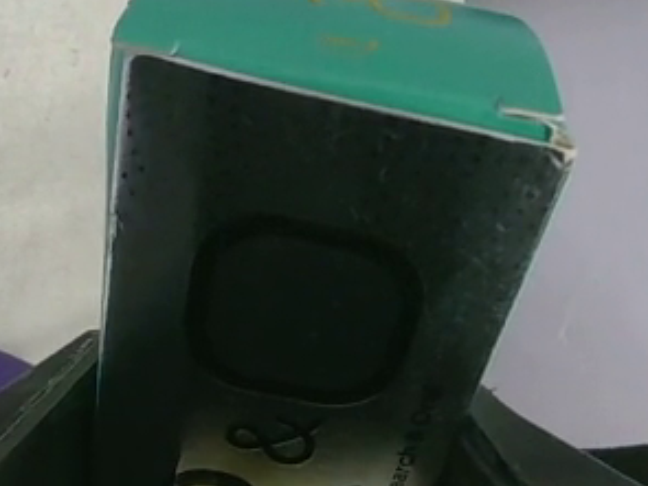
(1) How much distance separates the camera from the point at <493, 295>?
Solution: Approx. 4 inches
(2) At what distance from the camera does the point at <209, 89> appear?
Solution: Approx. 3 inches
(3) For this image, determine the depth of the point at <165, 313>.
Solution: Approx. 4 inches
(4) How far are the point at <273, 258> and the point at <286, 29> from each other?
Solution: Approx. 1 inch
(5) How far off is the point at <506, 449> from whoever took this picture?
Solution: Approx. 4 inches
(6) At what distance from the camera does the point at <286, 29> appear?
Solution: Approx. 4 inches
